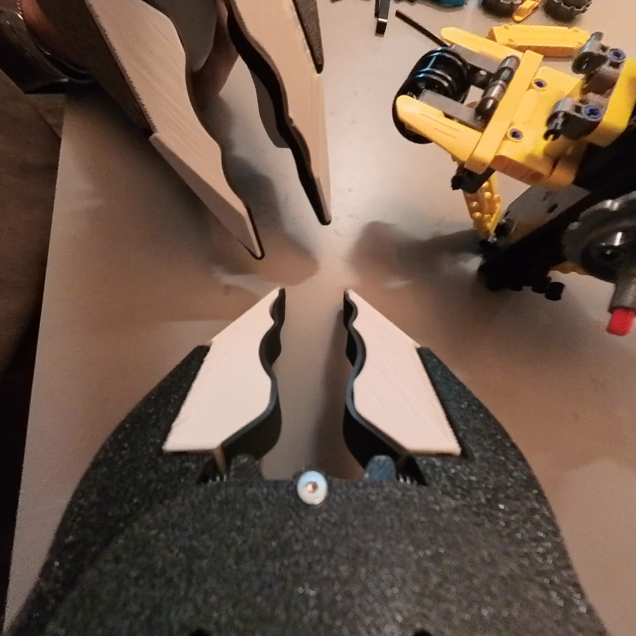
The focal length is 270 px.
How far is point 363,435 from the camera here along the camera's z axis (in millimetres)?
73

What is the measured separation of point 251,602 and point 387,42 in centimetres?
34.0

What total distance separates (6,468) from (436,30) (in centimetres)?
42.9

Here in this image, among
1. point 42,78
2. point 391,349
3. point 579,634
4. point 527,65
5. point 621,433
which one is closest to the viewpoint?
point 579,634

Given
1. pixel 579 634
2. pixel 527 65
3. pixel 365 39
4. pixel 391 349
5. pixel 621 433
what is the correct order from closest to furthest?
pixel 579 634 < pixel 391 349 < pixel 527 65 < pixel 621 433 < pixel 365 39

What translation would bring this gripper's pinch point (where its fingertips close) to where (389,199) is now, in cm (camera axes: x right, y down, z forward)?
(5.0, -6.7, 3.2)

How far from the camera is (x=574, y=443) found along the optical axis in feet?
0.491

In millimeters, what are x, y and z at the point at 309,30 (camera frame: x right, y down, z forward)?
(-4, -123, 114)

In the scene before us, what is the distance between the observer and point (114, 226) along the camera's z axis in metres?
0.165

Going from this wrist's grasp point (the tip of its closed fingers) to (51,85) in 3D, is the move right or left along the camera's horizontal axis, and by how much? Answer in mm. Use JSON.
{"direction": "left", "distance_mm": 185}

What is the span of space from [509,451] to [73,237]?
0.231 meters

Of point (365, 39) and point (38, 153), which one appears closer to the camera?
point (38, 153)

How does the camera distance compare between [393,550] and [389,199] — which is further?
[389,199]

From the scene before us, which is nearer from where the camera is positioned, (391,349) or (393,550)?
(393,550)

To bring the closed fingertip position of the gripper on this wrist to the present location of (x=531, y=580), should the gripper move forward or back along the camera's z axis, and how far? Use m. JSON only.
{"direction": "back", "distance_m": 0.111}

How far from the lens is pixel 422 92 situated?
4.76 inches

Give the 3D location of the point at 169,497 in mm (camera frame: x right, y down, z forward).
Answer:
(-30, 36, 54)

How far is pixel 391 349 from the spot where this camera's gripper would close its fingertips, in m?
0.070

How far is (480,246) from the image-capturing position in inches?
7.06

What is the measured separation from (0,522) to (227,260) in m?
0.170

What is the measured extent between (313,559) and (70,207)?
22.5 centimetres

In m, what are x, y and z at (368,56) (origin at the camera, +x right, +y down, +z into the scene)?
(0.042, -0.217, 0.221)

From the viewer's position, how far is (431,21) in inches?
9.36

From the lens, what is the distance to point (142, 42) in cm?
9.7

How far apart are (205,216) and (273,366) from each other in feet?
0.349

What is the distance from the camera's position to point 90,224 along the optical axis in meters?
0.164

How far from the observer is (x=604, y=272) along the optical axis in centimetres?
9.6
